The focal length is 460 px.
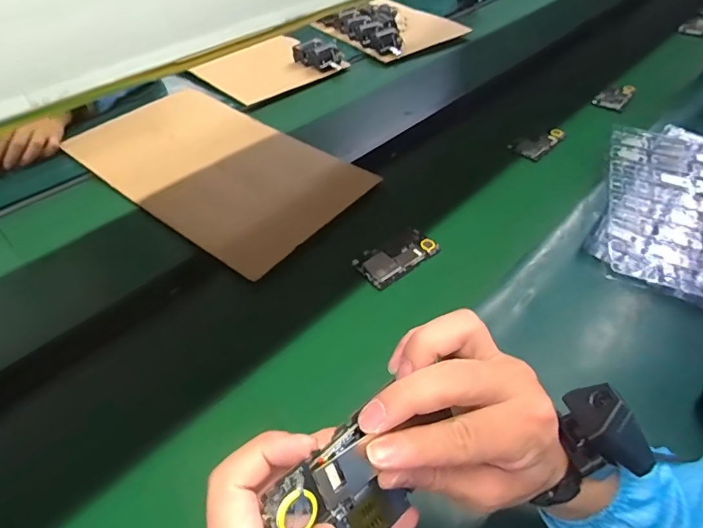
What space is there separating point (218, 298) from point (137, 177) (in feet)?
0.992

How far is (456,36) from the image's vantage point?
119.7 cm

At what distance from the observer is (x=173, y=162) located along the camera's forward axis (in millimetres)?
825

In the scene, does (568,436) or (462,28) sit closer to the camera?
(568,436)

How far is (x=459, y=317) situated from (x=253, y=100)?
3.291 feet

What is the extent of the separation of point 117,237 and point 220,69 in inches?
22.29

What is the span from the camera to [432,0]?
54.16 inches

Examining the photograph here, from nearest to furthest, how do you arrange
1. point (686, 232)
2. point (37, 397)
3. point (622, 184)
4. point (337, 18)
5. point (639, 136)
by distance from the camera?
1. point (37, 397)
2. point (686, 232)
3. point (622, 184)
4. point (639, 136)
5. point (337, 18)

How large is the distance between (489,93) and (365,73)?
0.334 m

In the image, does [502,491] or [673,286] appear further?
[673,286]

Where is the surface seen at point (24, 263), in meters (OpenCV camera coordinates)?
(-0.449, -0.001, 0.641)

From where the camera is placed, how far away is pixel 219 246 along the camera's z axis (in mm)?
672

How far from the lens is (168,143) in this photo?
0.863 meters

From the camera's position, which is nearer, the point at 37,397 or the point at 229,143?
the point at 37,397

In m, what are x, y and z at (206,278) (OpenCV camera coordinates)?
(-0.200, 0.020, 0.643)

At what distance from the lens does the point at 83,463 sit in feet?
1.796

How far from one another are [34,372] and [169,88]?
0.764m

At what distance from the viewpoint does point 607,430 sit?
0.888 ft

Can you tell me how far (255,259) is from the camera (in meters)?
0.648

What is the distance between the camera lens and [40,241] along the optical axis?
679 mm

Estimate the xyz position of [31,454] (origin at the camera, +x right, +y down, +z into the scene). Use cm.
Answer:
(-36.0, 21.4, 52.5)

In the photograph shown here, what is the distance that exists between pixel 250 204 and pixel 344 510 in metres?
0.576

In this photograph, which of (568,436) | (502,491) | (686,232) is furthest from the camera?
(686,232)
